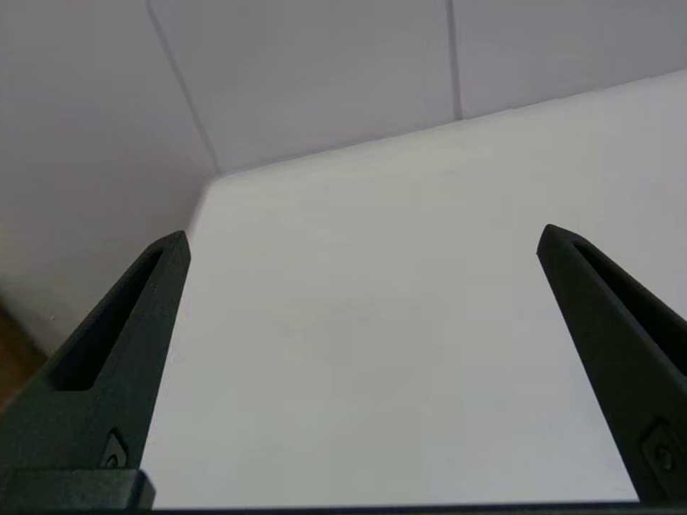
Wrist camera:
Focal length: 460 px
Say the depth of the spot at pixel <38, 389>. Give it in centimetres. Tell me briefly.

7.3 centimeters or so.

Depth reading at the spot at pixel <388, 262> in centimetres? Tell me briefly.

Somewhere near 50.6 centimeters.

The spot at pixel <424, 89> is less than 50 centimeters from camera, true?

no

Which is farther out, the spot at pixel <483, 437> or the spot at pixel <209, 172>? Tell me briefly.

That's the spot at pixel <209, 172>.

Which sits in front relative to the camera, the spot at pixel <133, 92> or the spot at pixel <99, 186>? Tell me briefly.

The spot at pixel <133, 92>, by the look of it.

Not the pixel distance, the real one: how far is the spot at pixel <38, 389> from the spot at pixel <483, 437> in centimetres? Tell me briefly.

That's roughly 31.7 centimeters.

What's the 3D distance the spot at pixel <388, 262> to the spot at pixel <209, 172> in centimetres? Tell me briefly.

Straight line: 41.8 centimeters.

